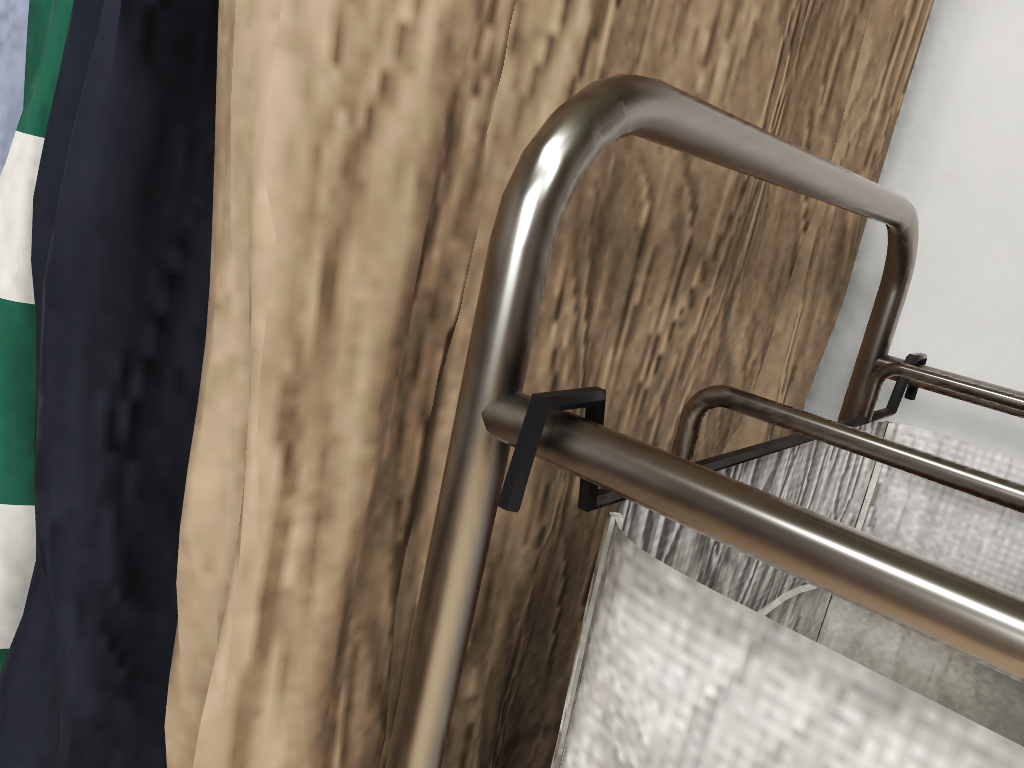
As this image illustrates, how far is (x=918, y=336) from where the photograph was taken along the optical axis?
632 mm

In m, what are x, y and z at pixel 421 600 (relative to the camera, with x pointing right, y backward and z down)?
(-0.029, -0.265, 0.070)

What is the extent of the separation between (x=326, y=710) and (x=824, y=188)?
319 mm

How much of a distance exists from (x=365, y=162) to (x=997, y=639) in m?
0.221

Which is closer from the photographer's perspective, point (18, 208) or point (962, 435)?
point (18, 208)

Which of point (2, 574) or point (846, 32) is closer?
point (2, 574)

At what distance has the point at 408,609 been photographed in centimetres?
36.4

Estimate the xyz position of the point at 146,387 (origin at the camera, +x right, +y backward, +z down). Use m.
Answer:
(-0.137, -0.306, 0.001)

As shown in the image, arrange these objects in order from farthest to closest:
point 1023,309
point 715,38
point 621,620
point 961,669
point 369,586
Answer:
1. point 1023,309
2. point 961,669
3. point 715,38
4. point 369,586
5. point 621,620

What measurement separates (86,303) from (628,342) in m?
0.262

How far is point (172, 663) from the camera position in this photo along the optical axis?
30.6 centimetres

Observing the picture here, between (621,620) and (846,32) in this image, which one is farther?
(846,32)

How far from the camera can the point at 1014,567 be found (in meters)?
0.505

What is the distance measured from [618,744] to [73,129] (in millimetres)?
275

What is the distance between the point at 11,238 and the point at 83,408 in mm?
100

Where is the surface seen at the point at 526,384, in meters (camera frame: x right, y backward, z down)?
(0.007, -0.366, 0.000)

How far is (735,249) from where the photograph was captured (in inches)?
19.37

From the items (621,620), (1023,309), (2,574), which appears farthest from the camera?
(1023,309)

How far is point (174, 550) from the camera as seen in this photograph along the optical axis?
1.073 ft

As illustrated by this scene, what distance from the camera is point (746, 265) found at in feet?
1.716

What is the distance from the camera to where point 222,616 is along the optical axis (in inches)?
11.41

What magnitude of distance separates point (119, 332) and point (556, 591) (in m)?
0.278

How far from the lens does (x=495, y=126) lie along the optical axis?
0.309 metres
